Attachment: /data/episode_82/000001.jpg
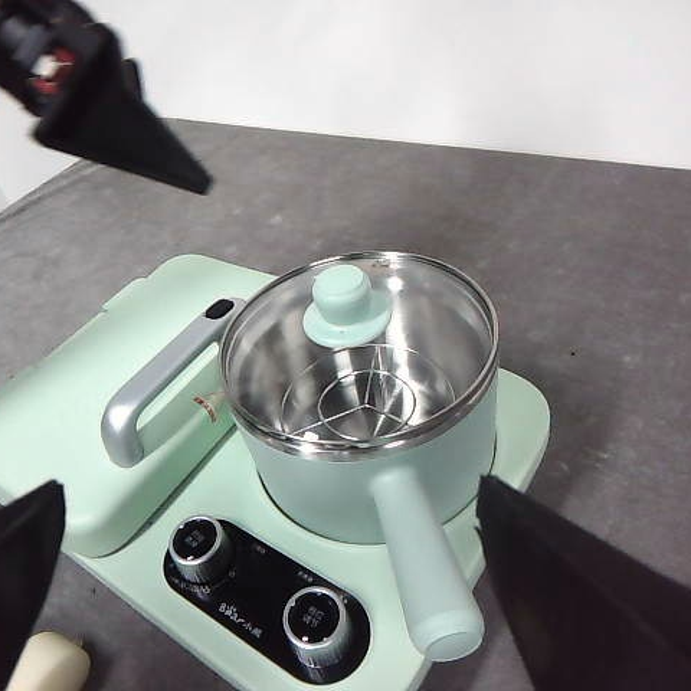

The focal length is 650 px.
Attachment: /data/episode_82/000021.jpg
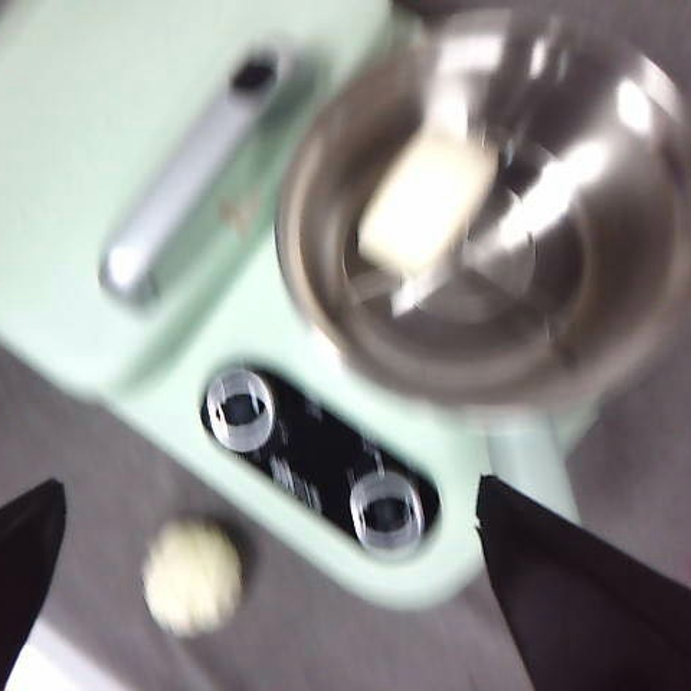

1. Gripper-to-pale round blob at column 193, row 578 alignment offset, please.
Left by 0.042 metres, down by 0.176 metres.
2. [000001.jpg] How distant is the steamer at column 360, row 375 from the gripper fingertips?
0.269 metres.
